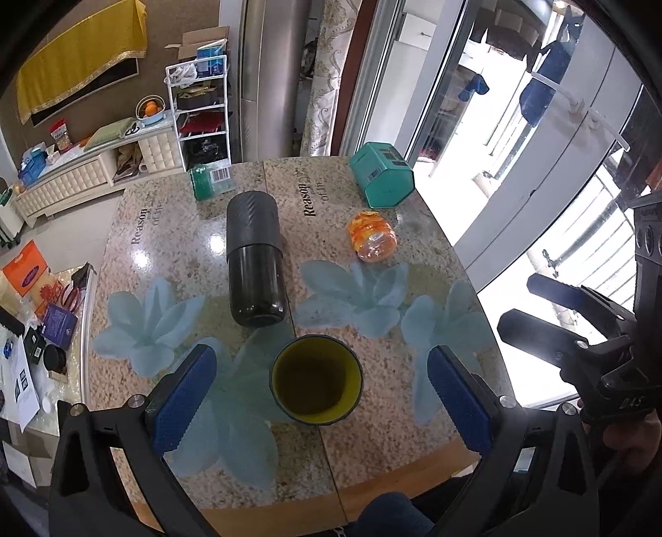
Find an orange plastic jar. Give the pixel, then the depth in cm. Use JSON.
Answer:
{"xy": [372, 237], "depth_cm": 35.5}

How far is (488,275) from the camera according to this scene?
25.75 inches

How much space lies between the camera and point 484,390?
0.232ft

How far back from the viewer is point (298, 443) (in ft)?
0.825

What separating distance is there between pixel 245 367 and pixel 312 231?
0.784 feet

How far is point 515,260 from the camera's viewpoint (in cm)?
55.1

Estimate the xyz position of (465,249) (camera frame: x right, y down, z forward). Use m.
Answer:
(0.449, -0.082, 0.724)

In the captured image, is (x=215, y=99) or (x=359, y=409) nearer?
(x=359, y=409)

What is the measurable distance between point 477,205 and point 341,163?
1887 mm

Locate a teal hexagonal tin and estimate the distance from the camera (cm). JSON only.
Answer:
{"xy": [382, 179], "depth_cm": 40.4}

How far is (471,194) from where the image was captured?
1.942 m

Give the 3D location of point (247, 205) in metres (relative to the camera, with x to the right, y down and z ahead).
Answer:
(-0.104, -0.092, 0.319)

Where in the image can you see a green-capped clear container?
(208, 179)

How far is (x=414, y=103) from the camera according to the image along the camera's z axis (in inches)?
30.42

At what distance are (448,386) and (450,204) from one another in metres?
2.022

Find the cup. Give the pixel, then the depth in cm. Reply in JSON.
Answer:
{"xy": [316, 379], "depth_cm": 28.6}

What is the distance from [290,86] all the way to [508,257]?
4.496 feet

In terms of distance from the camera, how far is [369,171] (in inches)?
16.17

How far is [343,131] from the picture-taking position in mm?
1398

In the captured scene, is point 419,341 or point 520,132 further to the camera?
point 520,132

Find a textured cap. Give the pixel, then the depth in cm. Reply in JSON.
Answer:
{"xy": [253, 220], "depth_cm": 31.2}

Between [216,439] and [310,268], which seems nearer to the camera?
[216,439]
